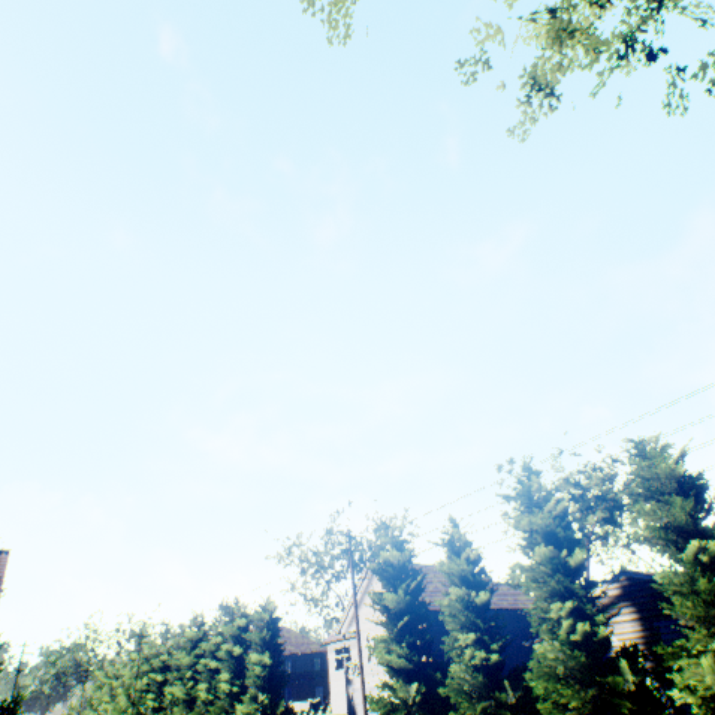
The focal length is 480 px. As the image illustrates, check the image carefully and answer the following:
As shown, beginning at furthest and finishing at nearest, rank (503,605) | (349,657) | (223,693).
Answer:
(349,657) → (223,693) → (503,605)

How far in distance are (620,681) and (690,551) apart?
5.46m

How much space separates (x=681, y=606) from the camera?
15.8 metres

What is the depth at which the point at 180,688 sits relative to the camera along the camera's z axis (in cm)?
4799

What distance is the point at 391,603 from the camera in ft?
88.9

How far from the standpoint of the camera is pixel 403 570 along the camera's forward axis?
28.6m

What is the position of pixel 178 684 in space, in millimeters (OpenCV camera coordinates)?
(-18687, 34478, 48374)

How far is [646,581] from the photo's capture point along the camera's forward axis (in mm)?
21226

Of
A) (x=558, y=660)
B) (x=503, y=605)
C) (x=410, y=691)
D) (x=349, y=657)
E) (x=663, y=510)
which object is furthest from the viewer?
(x=349, y=657)

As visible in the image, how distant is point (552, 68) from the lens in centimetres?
880

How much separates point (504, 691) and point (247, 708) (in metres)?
25.1

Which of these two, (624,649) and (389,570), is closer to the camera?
(624,649)

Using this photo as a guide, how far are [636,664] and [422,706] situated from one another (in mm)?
11900

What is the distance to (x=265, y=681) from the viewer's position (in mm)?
37583

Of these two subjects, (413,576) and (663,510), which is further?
(413,576)

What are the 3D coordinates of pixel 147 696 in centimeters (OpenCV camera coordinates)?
(-2494, 4054, 5480)

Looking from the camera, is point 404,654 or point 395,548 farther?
point 395,548

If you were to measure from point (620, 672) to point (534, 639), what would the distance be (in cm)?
695

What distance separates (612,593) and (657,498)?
261 inches

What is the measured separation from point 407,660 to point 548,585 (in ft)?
34.8

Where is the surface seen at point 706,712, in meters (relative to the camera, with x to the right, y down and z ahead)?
(12.08, 12.35, 15.93)

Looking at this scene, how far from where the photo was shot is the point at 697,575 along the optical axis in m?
16.3

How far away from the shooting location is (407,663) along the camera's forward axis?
82.8 ft
